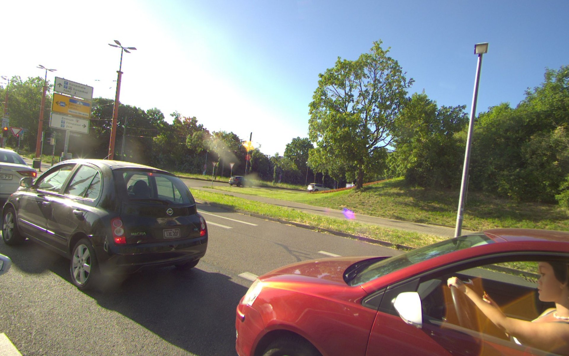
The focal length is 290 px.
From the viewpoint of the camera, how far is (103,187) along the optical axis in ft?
12.4

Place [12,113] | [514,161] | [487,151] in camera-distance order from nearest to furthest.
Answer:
[514,161]
[487,151]
[12,113]

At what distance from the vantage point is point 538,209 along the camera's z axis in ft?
51.3

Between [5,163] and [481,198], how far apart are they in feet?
70.6

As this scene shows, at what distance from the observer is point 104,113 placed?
202 ft

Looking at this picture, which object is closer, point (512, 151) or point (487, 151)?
point (512, 151)

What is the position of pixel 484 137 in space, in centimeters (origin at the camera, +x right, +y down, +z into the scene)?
(1281, -298, 1886)

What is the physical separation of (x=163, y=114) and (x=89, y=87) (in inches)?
2312

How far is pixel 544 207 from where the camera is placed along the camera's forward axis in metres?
15.7

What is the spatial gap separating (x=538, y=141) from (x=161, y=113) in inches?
2933

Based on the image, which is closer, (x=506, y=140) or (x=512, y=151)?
(x=512, y=151)

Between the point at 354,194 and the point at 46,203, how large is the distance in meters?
21.5

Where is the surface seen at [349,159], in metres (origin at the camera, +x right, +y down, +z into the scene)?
(4.81, -1.94, 22.09)

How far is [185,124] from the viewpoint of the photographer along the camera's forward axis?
74.1 meters

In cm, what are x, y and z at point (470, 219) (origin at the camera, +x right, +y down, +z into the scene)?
(980, 171, 1553)

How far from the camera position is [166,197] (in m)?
4.03

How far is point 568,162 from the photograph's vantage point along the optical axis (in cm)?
1609

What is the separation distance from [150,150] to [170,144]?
6827 millimetres

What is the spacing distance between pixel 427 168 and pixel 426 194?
2.13 m

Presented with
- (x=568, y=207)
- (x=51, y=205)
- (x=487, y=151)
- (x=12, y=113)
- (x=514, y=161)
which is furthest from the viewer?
(x=12, y=113)

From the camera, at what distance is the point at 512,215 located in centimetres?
1539

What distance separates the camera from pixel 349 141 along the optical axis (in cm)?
2100

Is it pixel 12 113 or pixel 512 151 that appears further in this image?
pixel 12 113
